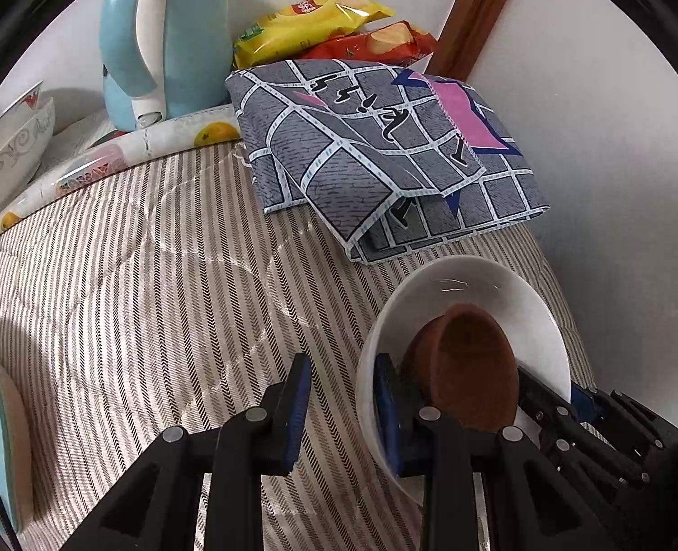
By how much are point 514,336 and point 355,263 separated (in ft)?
0.36

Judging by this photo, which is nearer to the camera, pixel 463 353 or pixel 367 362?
pixel 367 362

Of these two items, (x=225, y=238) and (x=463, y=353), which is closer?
(x=463, y=353)

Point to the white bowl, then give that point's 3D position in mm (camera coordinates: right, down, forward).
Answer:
(463, 294), at (67, 9, 139)

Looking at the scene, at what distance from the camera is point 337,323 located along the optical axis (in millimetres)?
160

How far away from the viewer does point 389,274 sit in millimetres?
183

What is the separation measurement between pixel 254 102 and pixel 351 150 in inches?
3.33

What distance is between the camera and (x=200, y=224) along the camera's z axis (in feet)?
0.56

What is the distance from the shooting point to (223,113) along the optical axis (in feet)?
0.62

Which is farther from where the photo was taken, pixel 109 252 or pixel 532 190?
pixel 532 190

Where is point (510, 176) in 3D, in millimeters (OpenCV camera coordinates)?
(164, -98, 219)

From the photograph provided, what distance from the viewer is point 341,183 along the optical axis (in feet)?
0.43

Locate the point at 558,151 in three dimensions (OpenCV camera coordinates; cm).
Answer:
(30.7, -18.2, 27.1)

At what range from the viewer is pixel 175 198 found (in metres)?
0.18

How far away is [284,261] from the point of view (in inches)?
6.74

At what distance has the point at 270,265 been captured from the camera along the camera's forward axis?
6.65 inches

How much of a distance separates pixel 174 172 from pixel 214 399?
0.583ft

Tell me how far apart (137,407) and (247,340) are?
79 mm
